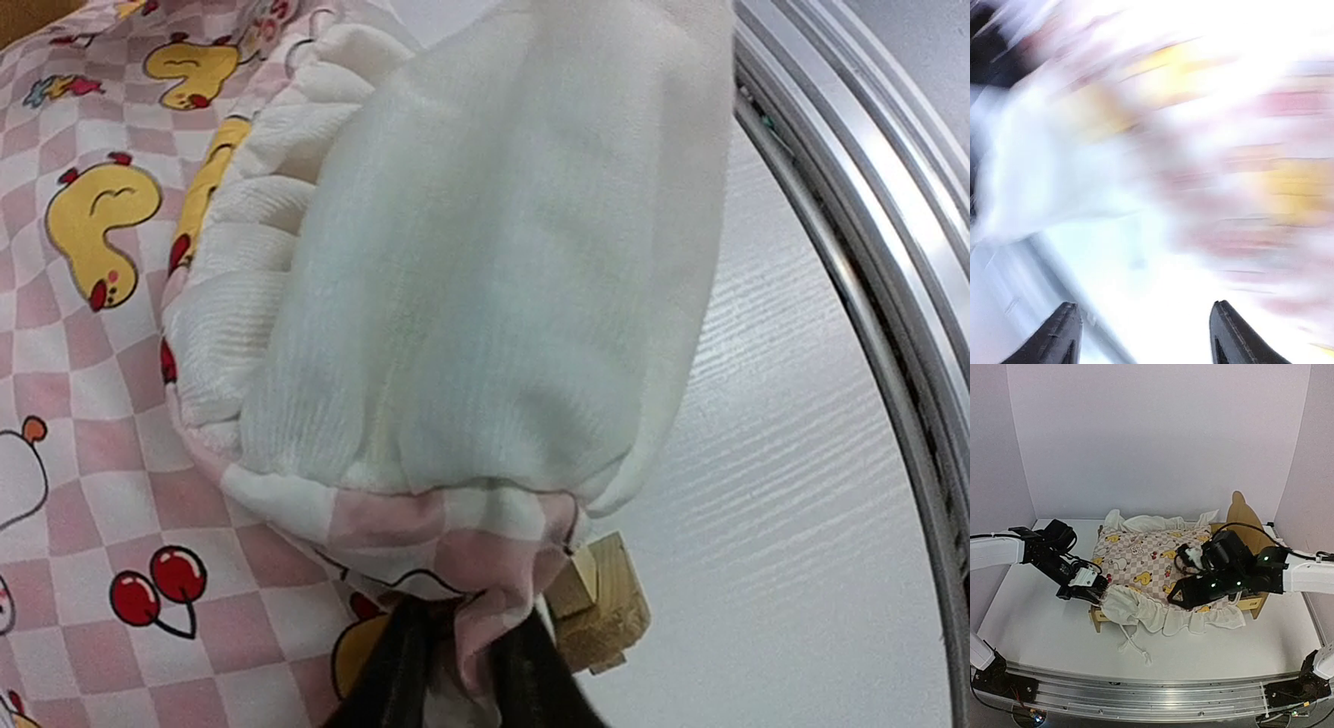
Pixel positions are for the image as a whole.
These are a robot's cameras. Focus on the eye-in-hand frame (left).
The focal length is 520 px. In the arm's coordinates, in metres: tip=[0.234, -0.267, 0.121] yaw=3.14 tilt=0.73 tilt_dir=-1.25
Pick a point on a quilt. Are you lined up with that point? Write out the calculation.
Quilt: at (137, 455)
Going straight down, the gripper lands at: (468, 622)
Error right in the picture ≈ -0.075 m
Error up in the picture ≈ 0.031 m
Picture right, in the arm's axes = (cos(yaw), sin(yaw)) = (cos(3.14), sin(3.14)) = (-1.000, 0.002)
Picture up, in the arm's axes = (-sin(yaw), cos(yaw)) = (-0.002, -1.000)
Move = error right × picture right + error up × picture up = -0.075 × (-1.000, 0.002) + 0.031 × (-0.002, -1.000) = (0.075, -0.031) m
Goal = tip + move = (0.234, -0.267) + (0.075, -0.031) = (0.309, -0.298) m
Length of the move = √(0.075² + (-0.031)²) = 0.081 m
Lined up (within 0.02 m)? 0.081 ≥ 0.02, so no
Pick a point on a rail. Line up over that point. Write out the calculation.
Rail: at (849, 228)
Going straight down, the gripper lands at: (468, 622)
Error right in the picture ≈ 0.154 m
Error up in the picture ≈ 0.133 m
Picture right, in the arm's axes = (cos(yaw), sin(yaw)) = (cos(3.14), sin(3.14)) = (-1.000, 0.002)
Picture up, in the arm's axes = (-sin(yaw), cos(yaw)) = (-0.002, -1.000)
Move = error right × picture right + error up × picture up = 0.154 × (-1.000, 0.002) + 0.133 × (-0.002, -1.000) = (-0.154, -0.133) m
Goal = tip + move = (0.234, -0.267) + (-0.154, -0.133) = (0.080, -0.400) m
Length of the move = √((-0.154)² + (-0.133)²) = 0.203 m
Already lined up (within 0.02 m)? 0.203 ≥ 0.02, so no
